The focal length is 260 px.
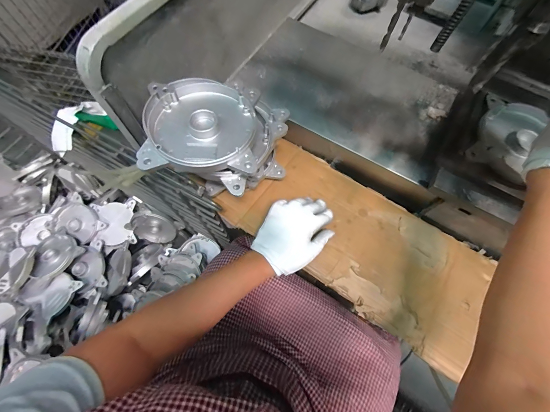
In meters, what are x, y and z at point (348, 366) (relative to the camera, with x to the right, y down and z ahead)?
(0.153, 0.334, 0.538)

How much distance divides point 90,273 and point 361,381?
2.669 ft

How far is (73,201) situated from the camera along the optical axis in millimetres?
842

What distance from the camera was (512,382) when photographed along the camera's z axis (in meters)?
0.223

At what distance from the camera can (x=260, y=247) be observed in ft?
1.368

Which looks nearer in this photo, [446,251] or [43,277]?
[446,251]

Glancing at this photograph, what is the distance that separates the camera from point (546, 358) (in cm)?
22.0

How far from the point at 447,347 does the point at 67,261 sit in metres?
0.937

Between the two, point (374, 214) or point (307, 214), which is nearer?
point (307, 214)

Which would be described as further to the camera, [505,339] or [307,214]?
[307,214]

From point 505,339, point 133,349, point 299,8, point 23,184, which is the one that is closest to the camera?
point 505,339

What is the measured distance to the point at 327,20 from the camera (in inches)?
31.18

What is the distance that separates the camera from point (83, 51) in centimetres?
30.3

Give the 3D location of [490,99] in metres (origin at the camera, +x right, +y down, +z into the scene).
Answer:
(0.361, -0.177, 0.432)

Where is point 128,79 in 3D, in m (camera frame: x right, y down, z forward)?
(-0.219, -0.189, 0.387)

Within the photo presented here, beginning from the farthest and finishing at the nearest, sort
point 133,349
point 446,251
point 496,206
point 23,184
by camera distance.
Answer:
point 23,184
point 446,251
point 496,206
point 133,349

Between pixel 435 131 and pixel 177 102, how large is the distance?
1.486 ft

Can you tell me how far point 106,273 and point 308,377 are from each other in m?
0.674

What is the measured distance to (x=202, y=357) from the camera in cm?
45.4

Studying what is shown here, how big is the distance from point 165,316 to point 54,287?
638 millimetres

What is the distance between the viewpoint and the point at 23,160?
99.3 centimetres

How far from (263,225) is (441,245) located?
318 millimetres

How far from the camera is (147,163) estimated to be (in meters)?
0.322
